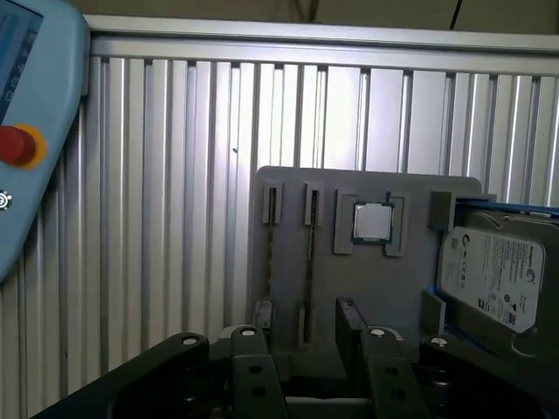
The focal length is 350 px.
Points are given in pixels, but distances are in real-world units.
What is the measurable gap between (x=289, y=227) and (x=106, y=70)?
223 mm

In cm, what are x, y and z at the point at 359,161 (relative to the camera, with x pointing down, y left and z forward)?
(-4.9, -7.3, 32.0)

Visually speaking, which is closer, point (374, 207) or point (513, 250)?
point (513, 250)

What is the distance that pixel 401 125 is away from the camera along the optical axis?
0.32 metres

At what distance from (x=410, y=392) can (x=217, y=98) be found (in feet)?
0.96

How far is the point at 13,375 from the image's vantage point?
0.34 m

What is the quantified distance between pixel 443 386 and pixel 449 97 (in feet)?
0.94

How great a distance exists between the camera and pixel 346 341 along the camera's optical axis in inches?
5.09

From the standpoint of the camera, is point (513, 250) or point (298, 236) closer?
point (513, 250)

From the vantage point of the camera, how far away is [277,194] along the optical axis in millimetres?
295

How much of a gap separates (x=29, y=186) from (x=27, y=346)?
0.16 m

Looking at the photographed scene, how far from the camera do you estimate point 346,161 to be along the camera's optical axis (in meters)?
0.32

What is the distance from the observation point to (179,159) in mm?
321

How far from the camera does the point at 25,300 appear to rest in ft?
1.10

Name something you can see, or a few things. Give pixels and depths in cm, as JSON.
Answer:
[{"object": "ram", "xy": [309, 261], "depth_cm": 31.6}, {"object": "small square silver processor chip", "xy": [375, 223], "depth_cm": 30.5}, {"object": "grey hard drive", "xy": [489, 275], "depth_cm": 24.2}, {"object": "pale blue control pendant", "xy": [36, 131], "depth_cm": 28.6}, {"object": "grey tray", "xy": [394, 287], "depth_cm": 32.1}]

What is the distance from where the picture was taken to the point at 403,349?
0.12 m

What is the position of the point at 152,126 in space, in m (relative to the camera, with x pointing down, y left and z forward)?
(-0.081, 0.118, 0.319)

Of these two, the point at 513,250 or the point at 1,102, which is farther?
the point at 1,102
